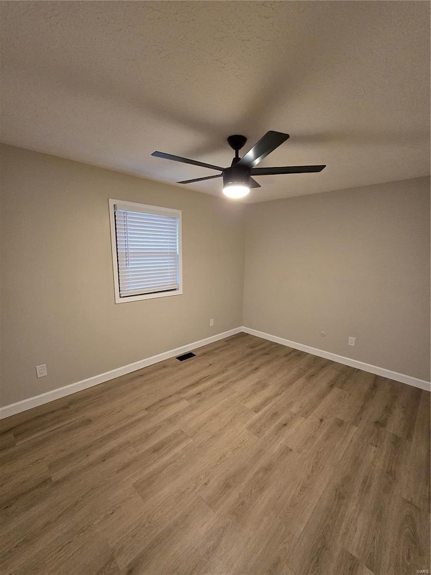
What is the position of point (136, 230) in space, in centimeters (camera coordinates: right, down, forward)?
(-97, -70, 285)

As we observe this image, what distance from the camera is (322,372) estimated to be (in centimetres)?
304

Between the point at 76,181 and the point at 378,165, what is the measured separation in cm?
299

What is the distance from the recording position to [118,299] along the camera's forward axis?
2.79 meters

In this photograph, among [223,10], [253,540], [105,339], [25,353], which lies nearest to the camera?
[223,10]

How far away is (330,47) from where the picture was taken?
979mm

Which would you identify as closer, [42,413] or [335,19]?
[335,19]

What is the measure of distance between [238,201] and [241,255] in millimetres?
937

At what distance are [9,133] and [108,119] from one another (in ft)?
2.83

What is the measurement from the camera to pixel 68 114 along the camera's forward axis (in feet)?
4.94

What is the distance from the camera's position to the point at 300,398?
2.51 metres

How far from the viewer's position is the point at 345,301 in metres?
3.20

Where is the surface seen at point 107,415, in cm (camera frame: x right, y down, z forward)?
(-104, 123, 223)

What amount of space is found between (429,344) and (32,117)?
13.8 feet

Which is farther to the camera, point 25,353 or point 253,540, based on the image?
point 25,353

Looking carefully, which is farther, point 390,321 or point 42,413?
point 390,321

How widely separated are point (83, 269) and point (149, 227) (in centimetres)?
95

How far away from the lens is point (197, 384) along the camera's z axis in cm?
274

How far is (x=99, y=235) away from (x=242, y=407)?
2.39 metres

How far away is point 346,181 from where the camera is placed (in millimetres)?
2764

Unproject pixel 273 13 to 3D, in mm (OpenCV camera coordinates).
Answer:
(209, -993, 839)

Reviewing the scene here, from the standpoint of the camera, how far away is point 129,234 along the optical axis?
9.20 feet

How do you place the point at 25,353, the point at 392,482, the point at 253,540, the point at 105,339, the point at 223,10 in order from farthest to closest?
1. the point at 105,339
2. the point at 25,353
3. the point at 392,482
4. the point at 253,540
5. the point at 223,10
